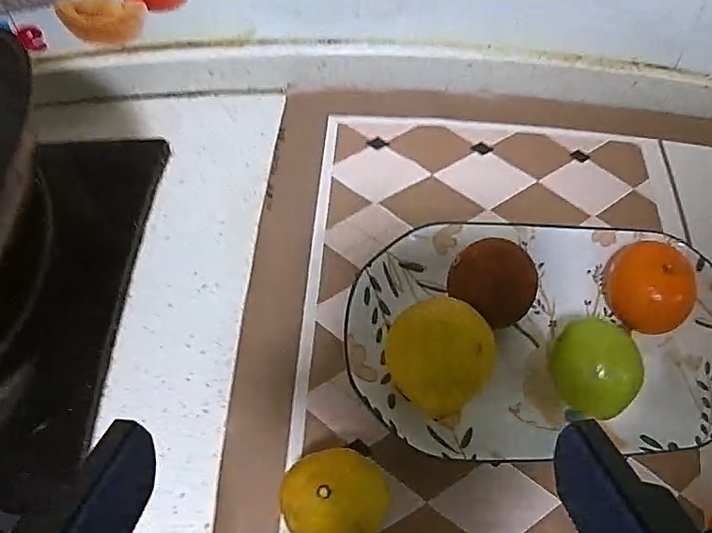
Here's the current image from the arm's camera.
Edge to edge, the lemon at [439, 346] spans 60 mm.
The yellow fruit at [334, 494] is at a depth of 271 mm.
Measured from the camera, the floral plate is 334 mm away.
